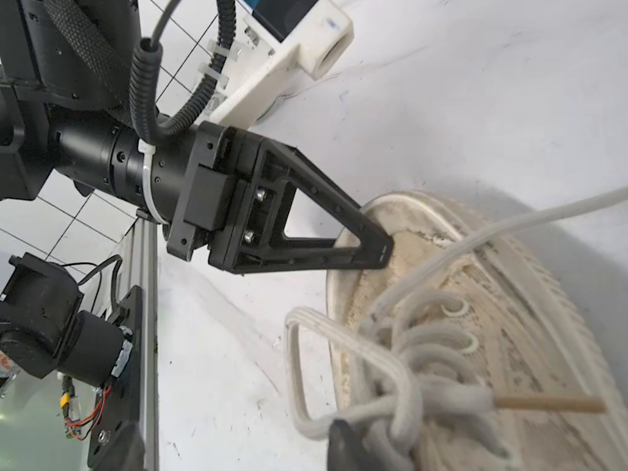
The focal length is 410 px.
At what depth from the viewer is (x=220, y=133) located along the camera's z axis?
19.4 cm

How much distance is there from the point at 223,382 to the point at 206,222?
0.158m

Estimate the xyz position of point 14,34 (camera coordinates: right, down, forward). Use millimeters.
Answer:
(-151, -94, 176)

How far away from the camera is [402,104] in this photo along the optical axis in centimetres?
32.5

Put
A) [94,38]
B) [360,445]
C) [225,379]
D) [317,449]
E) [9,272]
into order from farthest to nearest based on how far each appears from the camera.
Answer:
1. [9,272]
2. [225,379]
3. [317,449]
4. [94,38]
5. [360,445]

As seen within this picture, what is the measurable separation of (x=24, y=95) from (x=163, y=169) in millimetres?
86

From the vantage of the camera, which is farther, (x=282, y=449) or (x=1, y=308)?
(x=1, y=308)

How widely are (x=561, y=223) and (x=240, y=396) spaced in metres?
0.212

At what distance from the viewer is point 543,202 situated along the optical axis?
8.31 inches

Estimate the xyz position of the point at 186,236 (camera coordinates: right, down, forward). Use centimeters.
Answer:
(-6.5, 0.0, 19.8)

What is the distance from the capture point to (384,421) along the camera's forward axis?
4.34 inches

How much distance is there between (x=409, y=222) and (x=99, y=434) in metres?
0.377

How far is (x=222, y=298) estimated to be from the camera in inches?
14.62

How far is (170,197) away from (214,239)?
0.121 ft

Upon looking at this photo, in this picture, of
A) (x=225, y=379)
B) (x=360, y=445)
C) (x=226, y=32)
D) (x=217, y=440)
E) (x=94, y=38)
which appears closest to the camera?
(x=360, y=445)

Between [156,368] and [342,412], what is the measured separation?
13.56 inches

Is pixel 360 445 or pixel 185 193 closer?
pixel 360 445

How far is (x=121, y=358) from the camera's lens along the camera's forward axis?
41.0 centimetres

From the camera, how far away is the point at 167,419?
33.6cm

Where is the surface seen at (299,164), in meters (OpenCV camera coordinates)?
(-0.009, -0.034, 0.210)

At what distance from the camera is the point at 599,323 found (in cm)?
17.5

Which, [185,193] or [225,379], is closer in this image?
[185,193]

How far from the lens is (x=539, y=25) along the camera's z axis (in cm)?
26.9
